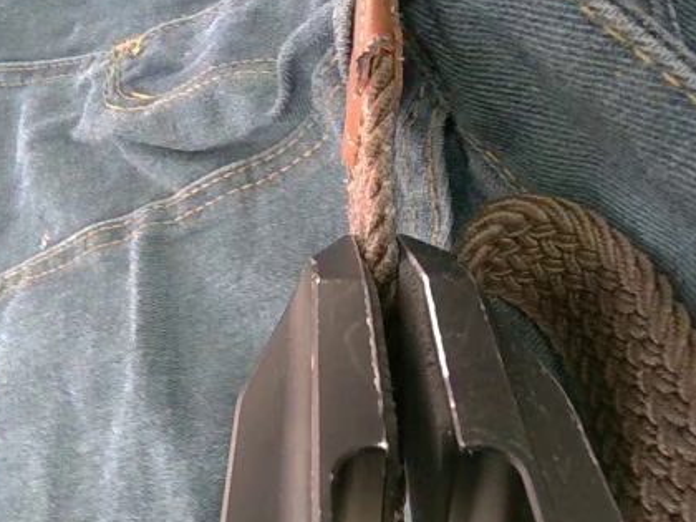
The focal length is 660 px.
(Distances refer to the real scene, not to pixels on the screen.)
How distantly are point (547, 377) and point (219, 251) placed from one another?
4.33 inches

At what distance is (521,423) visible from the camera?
6.3cm

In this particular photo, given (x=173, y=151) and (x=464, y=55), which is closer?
(x=464, y=55)

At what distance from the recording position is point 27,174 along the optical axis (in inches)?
8.67

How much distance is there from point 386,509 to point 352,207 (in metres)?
0.044

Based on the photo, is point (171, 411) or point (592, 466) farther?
point (171, 411)

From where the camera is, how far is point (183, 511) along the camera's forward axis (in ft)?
0.469

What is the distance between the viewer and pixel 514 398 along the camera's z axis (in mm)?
65

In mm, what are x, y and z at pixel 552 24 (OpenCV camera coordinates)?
(30, -35, 95)

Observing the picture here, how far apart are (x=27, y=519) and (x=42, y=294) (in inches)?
2.50

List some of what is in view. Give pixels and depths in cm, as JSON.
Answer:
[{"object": "braided belt", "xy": [375, 168], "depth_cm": 9.2}]

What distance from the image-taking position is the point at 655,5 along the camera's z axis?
0.119 m

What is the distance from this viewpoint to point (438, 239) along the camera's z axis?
12.6cm

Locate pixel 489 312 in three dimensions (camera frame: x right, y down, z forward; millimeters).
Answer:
(16, 6, 74)

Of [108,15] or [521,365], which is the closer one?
[521,365]

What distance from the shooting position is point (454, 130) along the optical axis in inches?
5.08

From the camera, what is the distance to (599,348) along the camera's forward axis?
3.91 inches
